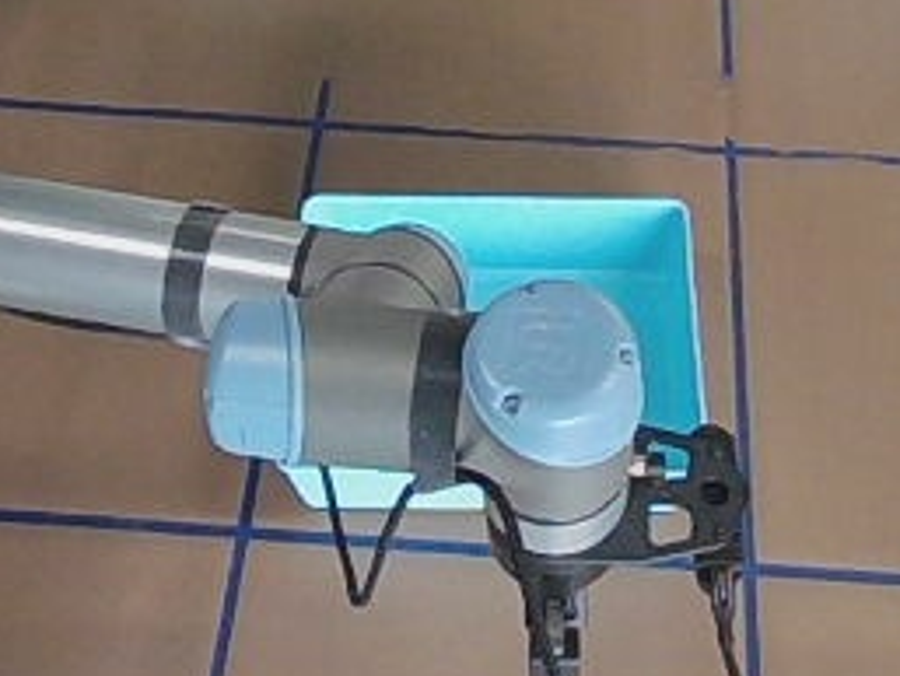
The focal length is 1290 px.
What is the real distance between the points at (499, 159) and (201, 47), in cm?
33.0
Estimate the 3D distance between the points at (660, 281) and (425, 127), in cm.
27.7
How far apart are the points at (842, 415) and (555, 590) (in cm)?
47.8
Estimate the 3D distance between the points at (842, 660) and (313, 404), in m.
0.591
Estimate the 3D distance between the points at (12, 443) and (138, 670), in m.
0.222
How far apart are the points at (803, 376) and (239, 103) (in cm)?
59.0
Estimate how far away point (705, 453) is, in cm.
67.9
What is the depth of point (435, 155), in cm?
123.1
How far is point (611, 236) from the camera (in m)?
1.130
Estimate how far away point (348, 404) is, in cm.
56.4
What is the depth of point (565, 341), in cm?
54.5
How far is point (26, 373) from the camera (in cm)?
110.6
